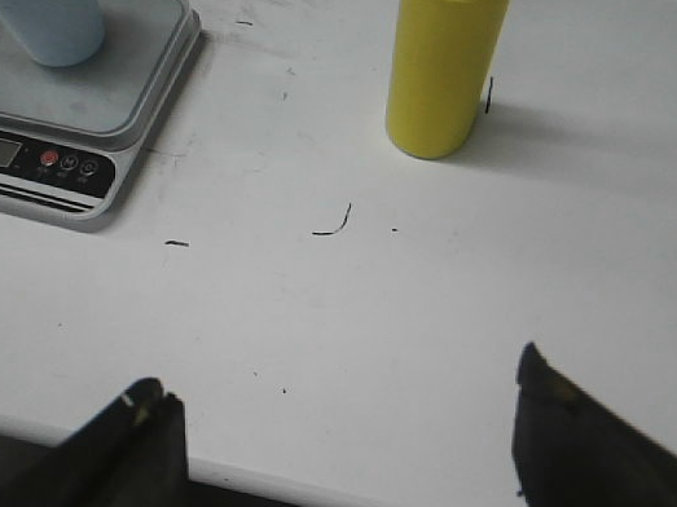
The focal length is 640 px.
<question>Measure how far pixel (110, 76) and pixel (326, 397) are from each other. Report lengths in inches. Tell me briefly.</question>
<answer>Around 10.6 inches.</answer>
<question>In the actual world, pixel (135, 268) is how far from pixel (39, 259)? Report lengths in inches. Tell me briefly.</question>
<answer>Close to 2.5 inches.</answer>
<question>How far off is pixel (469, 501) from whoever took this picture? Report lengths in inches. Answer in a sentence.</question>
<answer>It's roughly 14.0 inches from the lens.</answer>
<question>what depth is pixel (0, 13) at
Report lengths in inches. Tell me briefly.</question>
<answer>Around 15.8 inches.</answer>
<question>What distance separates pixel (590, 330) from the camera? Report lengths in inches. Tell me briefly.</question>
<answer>Close to 16.0 inches.</answer>
